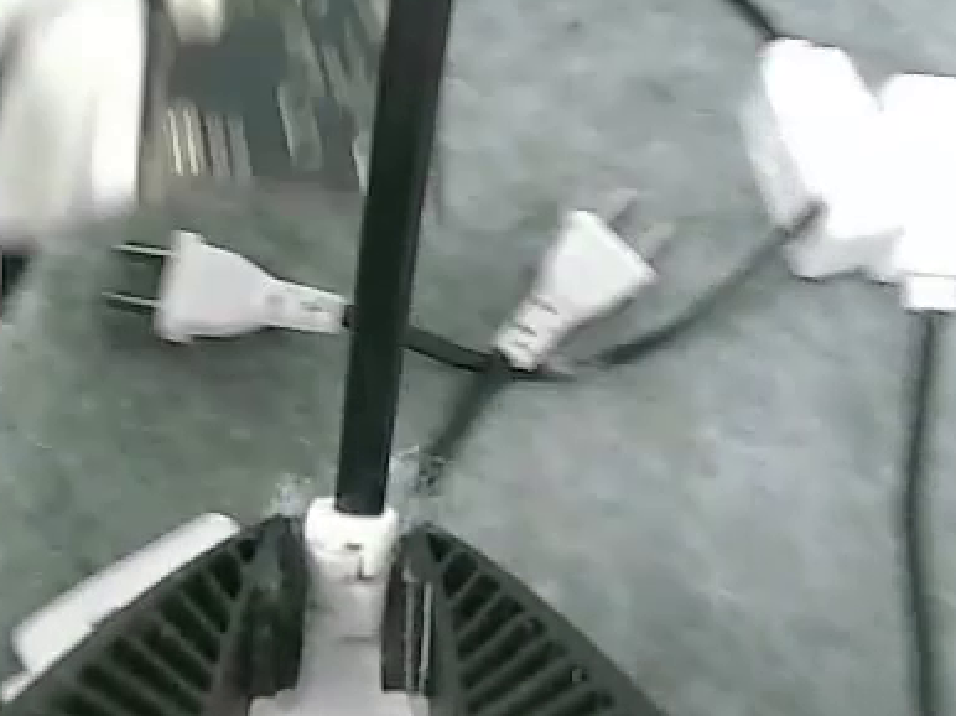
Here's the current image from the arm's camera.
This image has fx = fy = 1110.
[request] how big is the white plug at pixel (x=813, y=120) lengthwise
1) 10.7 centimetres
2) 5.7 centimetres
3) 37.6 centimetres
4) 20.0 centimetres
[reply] 2)
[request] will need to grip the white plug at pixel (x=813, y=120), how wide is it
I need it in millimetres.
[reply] 31 millimetres
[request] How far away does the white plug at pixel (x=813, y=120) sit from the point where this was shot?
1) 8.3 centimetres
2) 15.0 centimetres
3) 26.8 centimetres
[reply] 3)
